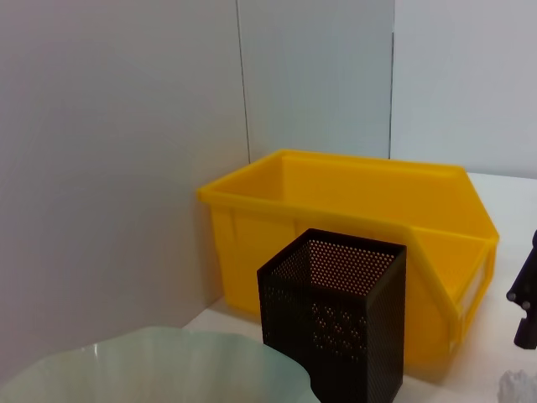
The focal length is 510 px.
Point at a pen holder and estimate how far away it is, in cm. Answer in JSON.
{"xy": [331, 318], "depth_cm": 29.3}
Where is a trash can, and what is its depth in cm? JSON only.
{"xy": [361, 218], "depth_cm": 35.0}
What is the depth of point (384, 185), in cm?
47.3
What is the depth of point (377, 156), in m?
0.806
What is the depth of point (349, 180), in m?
0.491
